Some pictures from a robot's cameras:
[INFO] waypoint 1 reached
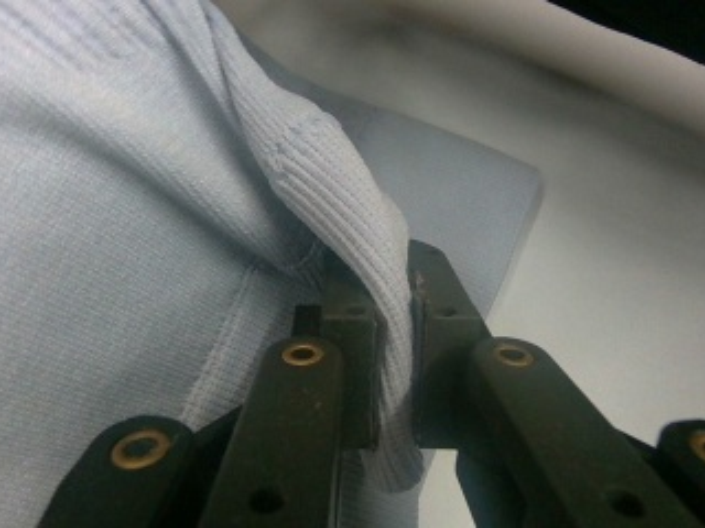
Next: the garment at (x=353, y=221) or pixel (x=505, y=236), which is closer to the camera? The garment at (x=353, y=221).
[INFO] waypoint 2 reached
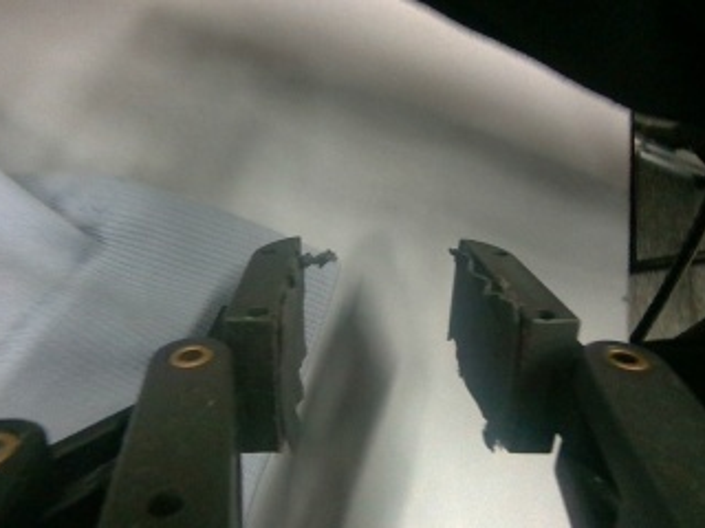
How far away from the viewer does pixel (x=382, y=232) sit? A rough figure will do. Around 15 centimeters.
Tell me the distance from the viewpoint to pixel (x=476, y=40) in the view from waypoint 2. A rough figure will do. Around 19 centimeters.
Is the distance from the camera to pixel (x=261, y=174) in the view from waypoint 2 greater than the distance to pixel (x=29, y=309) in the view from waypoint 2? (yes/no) Yes.
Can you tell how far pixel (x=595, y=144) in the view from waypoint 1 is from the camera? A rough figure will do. Around 17 centimeters.
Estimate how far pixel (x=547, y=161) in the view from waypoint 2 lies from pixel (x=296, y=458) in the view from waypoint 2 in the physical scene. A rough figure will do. Around 13 centimeters.
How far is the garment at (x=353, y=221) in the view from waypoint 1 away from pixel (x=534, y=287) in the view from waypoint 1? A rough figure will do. Around 8 centimeters.
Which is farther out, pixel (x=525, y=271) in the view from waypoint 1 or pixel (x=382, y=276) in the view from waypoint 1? Pixel (x=525, y=271) in the view from waypoint 1.
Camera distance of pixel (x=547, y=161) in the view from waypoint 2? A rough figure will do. Around 17 centimeters.
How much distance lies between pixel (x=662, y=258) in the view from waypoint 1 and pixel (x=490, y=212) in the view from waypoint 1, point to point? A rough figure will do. Around 6 centimeters.
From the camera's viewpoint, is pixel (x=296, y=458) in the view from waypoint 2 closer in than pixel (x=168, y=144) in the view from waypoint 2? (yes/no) Yes.
